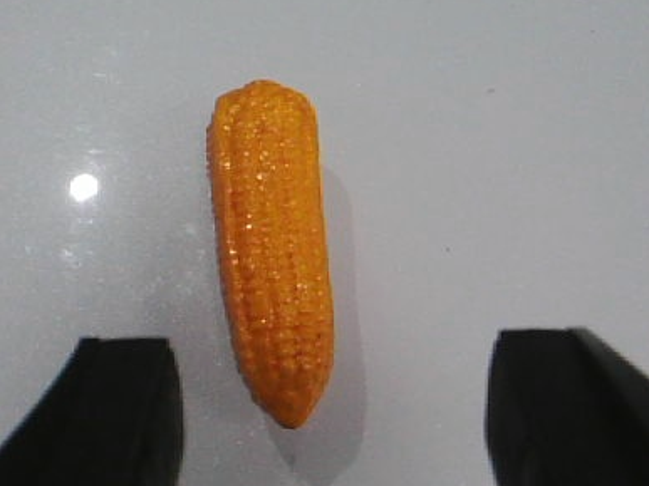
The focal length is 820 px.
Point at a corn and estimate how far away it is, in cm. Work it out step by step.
Position in the image: (262, 133)
Edges: (257, 81), (287, 426)
Apparent span = sqrt((287 - 257)**2 + (426 - 81)**2) = 346 px
Real span ~ 13.3 cm
Depth = focal length * real span / apparent span = 820 * 13.3 / 346 = 31.5 cm
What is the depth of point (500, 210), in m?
0.352
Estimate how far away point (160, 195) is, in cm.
35.4
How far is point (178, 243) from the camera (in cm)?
34.3
